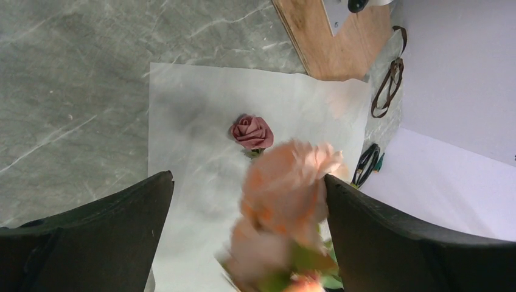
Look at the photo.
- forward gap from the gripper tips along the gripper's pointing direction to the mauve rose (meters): 0.135
